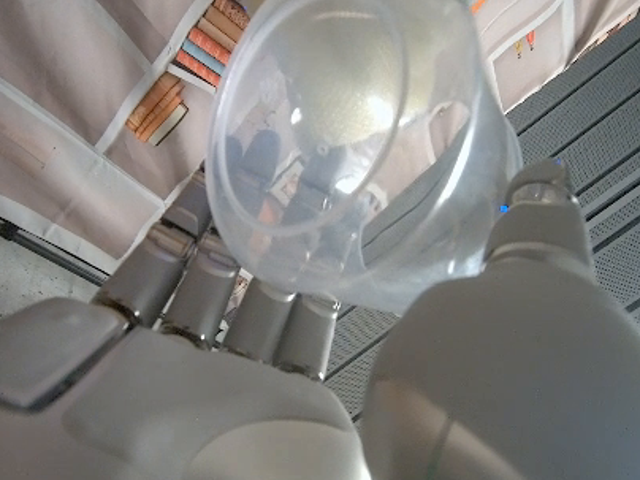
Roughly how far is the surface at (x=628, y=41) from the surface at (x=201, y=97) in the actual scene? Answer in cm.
approx. 199 cm
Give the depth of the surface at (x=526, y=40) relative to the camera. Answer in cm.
approx. 81 cm
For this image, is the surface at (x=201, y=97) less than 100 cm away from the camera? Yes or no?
yes
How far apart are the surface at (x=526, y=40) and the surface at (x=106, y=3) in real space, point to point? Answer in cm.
approx. 80 cm
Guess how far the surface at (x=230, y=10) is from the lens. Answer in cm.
approx. 57 cm
